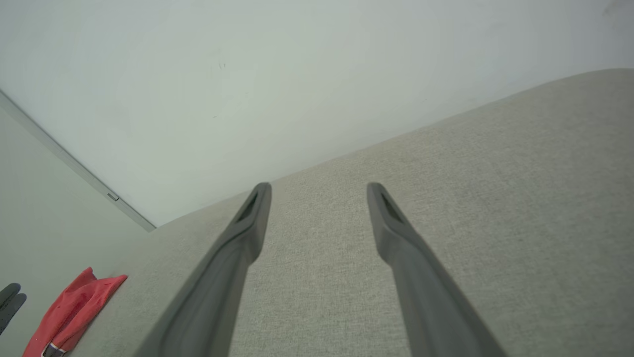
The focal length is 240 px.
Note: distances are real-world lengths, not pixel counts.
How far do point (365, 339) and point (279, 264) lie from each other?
13.9 cm

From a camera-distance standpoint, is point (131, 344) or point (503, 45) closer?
point (131, 344)

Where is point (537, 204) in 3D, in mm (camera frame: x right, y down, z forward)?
(198, 25, 209)

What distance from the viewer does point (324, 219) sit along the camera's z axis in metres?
0.324

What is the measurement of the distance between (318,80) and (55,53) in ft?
2.265

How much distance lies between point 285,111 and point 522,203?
1.633ft

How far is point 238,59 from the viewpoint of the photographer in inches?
21.41

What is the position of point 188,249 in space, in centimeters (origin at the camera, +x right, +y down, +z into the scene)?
(-23.2, 13.4, 44.1)

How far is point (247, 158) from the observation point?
0.690m

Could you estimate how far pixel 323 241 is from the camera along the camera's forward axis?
0.294 m

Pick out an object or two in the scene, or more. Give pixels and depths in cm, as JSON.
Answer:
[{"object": "garment", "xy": [74, 309], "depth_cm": 42.4}]

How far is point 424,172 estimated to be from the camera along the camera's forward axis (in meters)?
0.308

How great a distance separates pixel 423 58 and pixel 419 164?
292 mm

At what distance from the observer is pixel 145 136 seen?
0.697m

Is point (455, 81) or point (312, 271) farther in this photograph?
point (455, 81)

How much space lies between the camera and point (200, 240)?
44.5 cm

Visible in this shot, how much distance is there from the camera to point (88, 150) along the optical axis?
2.485 ft

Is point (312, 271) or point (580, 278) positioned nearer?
point (580, 278)
